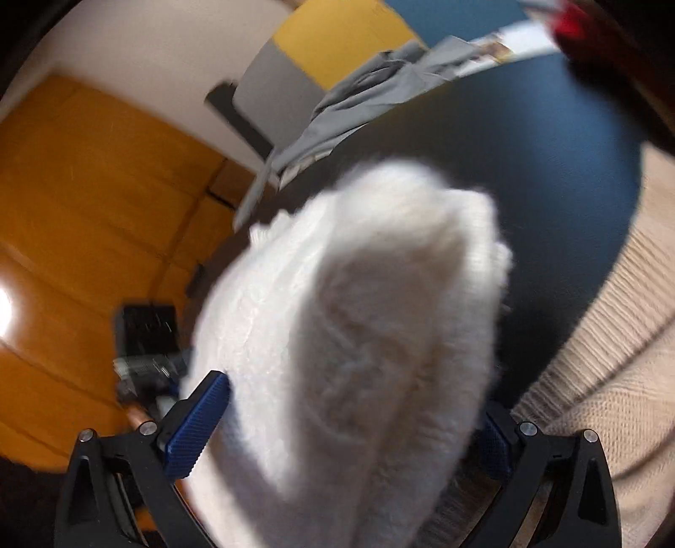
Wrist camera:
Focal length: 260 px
How much deeper does pixel column 151, row 416 sit in the image than pixel column 545, row 202 in cm? Answer in JSON.
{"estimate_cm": 7.5}
Which lies at a shorter distance from the camera: pixel column 274, row 140 or pixel column 227, row 155? Answer in JSON.
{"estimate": "pixel column 274, row 140"}
Tell me the distance from the viewpoint to pixel column 325, row 111. Report lengths in cm. Answer in JSON.
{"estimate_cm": 67.4}
How far from pixel column 545, row 202 is pixel column 227, row 155 in cm? Answer in JSON.
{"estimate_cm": 168.4}
Between pixel column 517, row 160 and pixel column 184, row 135, which is nearer the lens? Answer in JSON.
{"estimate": "pixel column 517, row 160"}
What is the Euclidean distance between pixel column 517, row 160 and pixel column 325, row 111 in cm? Answer in JSON.
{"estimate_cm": 73.8}
